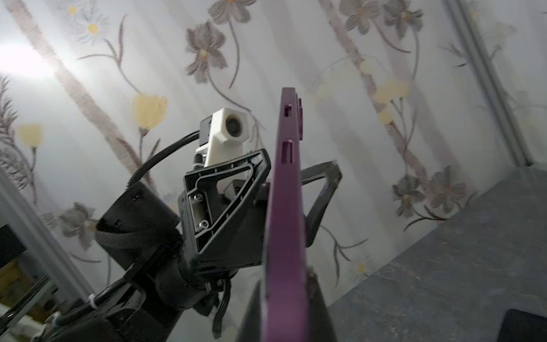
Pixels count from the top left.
Q1. For this image, determine the depth of point (167,49). Measure in mm.
A1. 641 millimeters

Q2. depth from camera for the purple case at (284,238)
Measure in mm.
A2. 84 millimeters

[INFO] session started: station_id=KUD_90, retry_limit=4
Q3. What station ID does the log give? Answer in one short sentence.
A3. The station ID is KUD_90.

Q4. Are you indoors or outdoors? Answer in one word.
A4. Indoors

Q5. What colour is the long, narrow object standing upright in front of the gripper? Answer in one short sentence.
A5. The long, narrow object is purple.

Q6. What depth does the camera see point (420,257) at? Measure in mm.
A6. 724 millimeters

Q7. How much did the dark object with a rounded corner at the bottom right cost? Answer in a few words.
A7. I can't tell its price.

